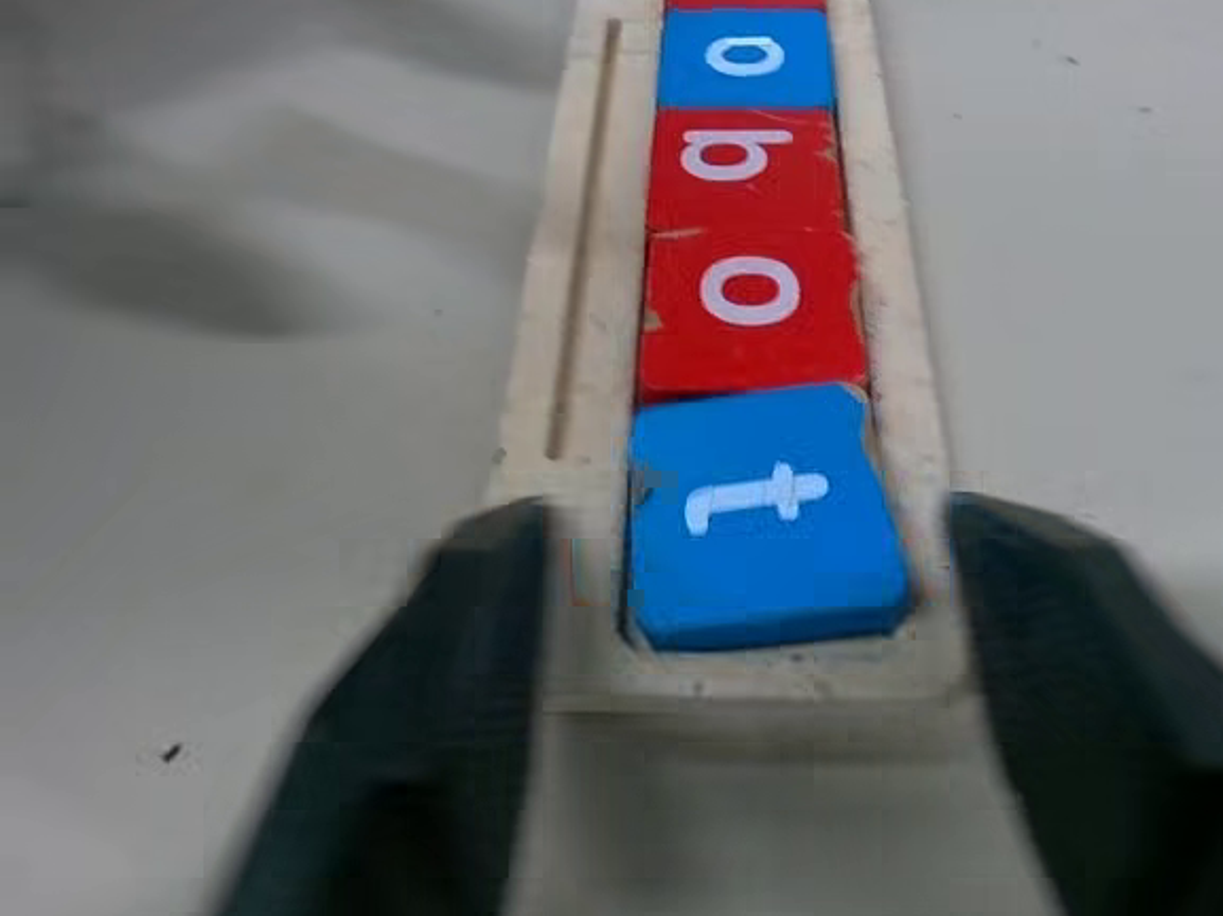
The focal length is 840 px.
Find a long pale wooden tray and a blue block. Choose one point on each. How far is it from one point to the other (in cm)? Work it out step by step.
Long pale wooden tray: at (566, 410), depth ≈ 11.4 cm
Blue block: at (766, 543), depth ≈ 9.5 cm
Difference across the image ≈ 2.9 cm
Depth difference = 11.4 − 9.5 = 1.9 cm
Total distance = √(difference across the image² + depth difference²) = √(2.9² + 1.9²) = 3.5 cm
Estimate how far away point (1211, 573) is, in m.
0.103
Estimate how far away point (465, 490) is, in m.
0.115
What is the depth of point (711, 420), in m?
0.105
